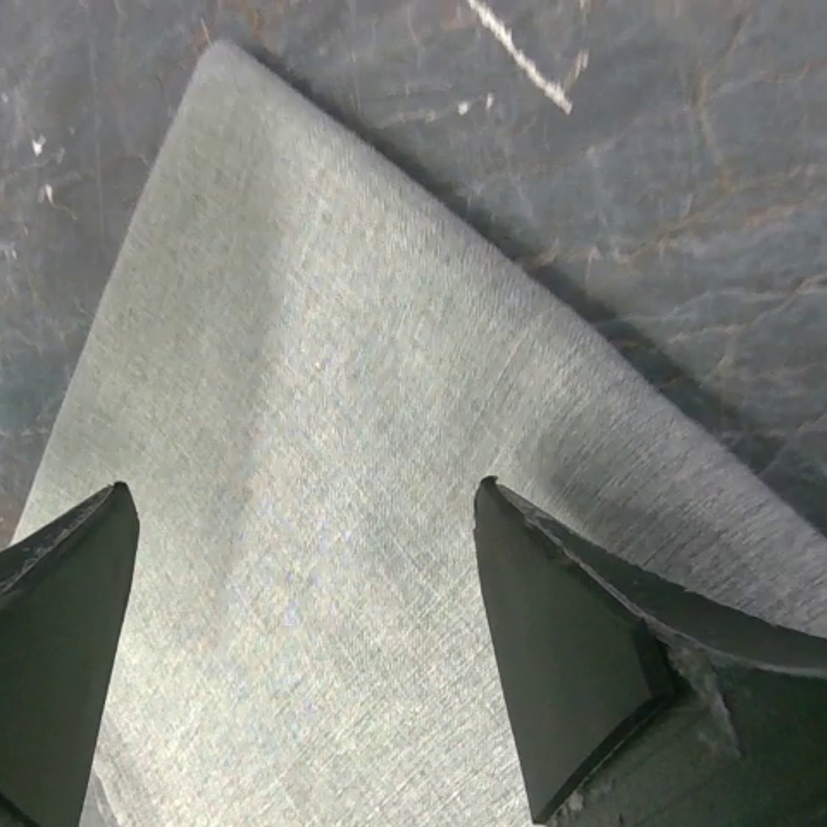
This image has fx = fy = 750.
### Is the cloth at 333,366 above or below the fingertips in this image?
above

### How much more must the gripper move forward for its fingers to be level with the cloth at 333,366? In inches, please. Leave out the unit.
2.5

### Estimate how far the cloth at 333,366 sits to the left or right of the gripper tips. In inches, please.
right 0.3

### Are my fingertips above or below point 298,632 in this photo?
above

